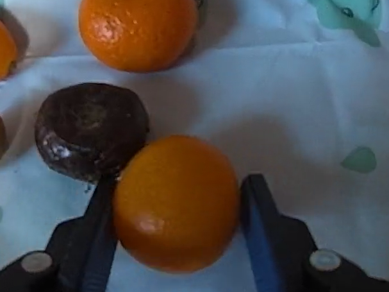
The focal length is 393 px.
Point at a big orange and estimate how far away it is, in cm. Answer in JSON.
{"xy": [138, 17], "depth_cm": 14.4}
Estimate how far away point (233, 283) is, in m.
0.107
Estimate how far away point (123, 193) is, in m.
0.101
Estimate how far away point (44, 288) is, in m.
0.070
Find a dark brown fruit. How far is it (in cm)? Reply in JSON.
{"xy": [92, 130], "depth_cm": 12.1}
